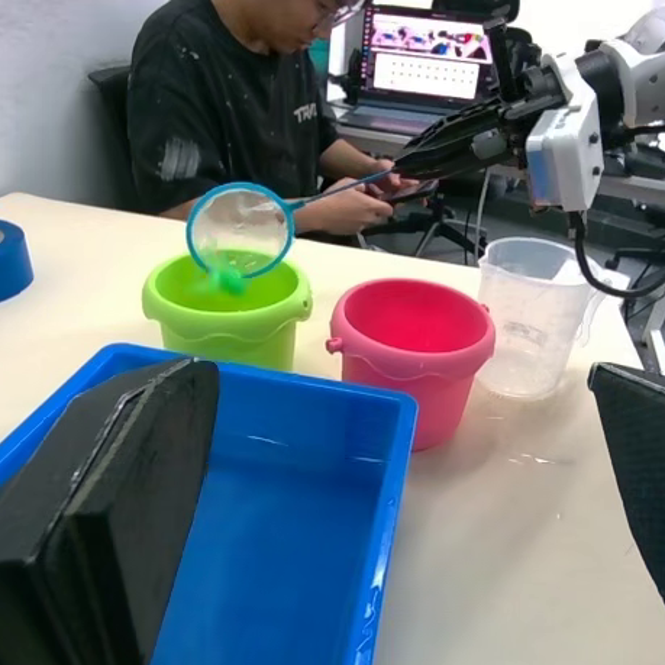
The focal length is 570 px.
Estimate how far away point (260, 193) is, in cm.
39.4
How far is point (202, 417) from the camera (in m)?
0.089
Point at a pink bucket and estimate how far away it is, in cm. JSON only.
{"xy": [412, 336], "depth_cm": 43.9}
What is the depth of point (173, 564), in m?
0.077
